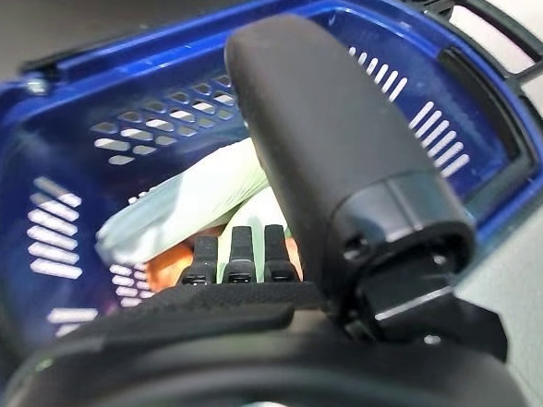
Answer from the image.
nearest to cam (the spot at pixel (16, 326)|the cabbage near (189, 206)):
the spot at pixel (16, 326)
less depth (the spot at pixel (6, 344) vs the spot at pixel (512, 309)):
the spot at pixel (6, 344)
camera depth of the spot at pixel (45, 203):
25.1 cm
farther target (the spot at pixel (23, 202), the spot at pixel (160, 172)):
the spot at pixel (160, 172)
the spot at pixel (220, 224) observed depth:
37.7 cm
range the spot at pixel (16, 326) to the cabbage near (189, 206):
19.4 cm
